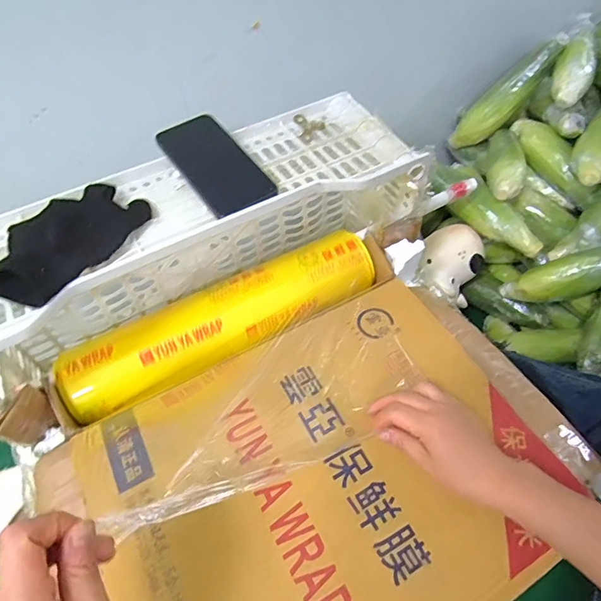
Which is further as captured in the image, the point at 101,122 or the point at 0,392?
the point at 101,122

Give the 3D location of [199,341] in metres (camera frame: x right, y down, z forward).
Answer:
(-0.124, 0.051, 0.551)

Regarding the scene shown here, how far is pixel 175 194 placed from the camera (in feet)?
1.584

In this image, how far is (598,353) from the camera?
2.134ft

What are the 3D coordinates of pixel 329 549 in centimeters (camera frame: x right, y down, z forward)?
(2.6, 22.4, 40.3)

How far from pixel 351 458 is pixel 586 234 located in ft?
1.823

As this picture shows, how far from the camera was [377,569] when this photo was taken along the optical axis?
15.41 inches

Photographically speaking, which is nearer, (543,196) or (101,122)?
(543,196)

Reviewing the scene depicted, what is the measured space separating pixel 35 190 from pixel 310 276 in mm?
983

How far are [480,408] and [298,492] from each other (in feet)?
0.690

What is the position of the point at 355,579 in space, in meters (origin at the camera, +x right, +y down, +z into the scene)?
(0.048, 0.242, 0.388)

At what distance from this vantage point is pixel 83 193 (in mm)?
458

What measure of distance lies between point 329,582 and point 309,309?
0.312 meters

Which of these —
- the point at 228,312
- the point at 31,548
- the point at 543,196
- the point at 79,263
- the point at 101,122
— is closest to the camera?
the point at 31,548

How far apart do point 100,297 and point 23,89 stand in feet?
2.946

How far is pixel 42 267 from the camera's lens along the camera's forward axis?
40.3 cm

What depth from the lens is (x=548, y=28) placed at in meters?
0.939

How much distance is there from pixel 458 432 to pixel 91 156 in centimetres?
120.0

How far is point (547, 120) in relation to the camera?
0.811 meters

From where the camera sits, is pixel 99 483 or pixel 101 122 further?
pixel 101 122

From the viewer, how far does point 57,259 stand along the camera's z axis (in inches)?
16.20

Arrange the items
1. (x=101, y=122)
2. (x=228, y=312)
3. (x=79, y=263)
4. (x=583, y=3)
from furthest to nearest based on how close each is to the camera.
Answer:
(x=101, y=122)
(x=583, y=3)
(x=228, y=312)
(x=79, y=263)

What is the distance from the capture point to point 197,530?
0.415m
